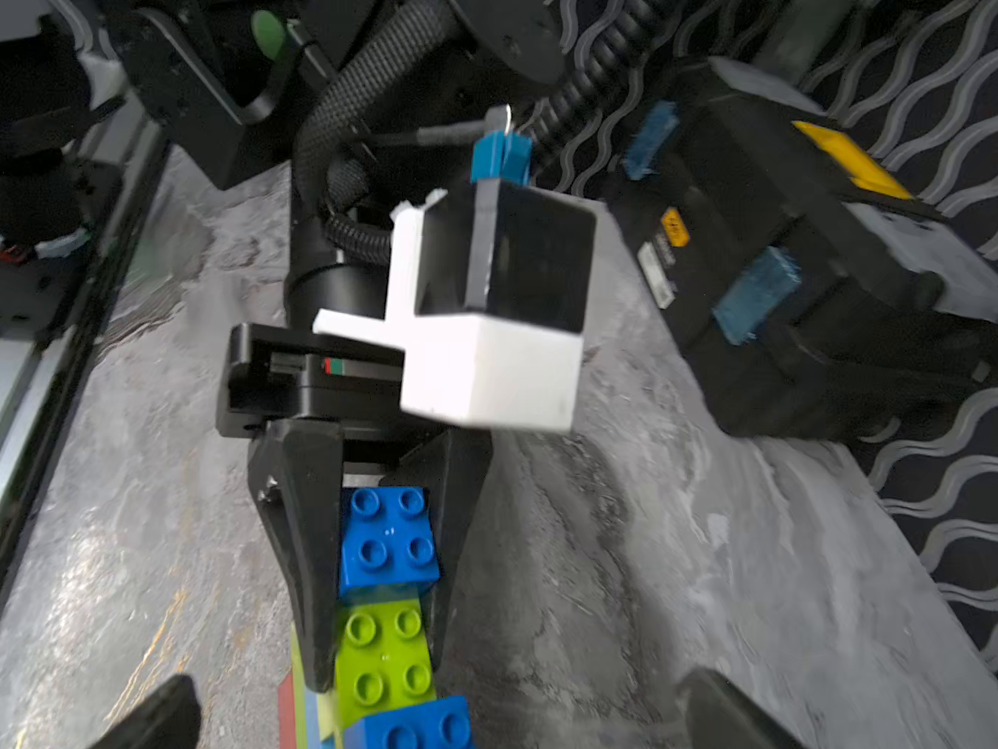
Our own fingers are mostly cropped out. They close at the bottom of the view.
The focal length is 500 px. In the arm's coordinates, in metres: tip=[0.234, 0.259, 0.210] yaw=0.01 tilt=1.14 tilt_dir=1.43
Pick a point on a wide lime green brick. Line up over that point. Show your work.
Wide lime green brick: at (380, 662)
Going straight down, the gripper lands at: (395, 739)
Error right in the image ~ -0.004 m
Error up in the image ~ 0.021 m
Image right, in the arm's axes = (cos(yaw), sin(yaw)) = (cos(0.01), sin(0.01)) = (1.000, 0.010)
Image up, in the arm's axes = (-sin(yaw), cos(yaw)) = (-0.010, 1.000)
Move = error right * image right + error up * image up = -0.004 * (1.000, 0.010) + 0.021 * (-0.010, 1.000) = (-0.004, 0.021) m
Target = tip + move = (0.234, 0.259) + (-0.004, 0.021) = (0.230, 0.280) m
Length of the move = sqrt((-0.004)**2 + 0.021**2) = 0.021 m
Lined up before moving (within 0.02 m)? 0.021 >= 0.02, so no
